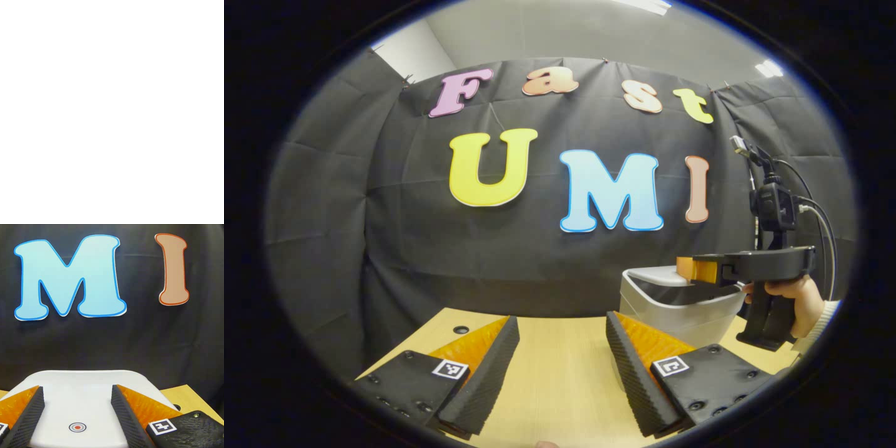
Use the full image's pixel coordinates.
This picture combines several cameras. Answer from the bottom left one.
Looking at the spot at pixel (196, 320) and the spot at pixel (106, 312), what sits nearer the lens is the spot at pixel (106, 312).
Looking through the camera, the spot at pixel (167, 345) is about 54.7 cm away.
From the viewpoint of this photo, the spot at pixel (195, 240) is 43.7 cm away.
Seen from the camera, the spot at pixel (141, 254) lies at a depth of 41.4 cm.
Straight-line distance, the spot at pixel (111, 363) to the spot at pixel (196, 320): 37.5 cm.
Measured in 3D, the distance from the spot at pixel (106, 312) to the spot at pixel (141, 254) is 23.6 cm.
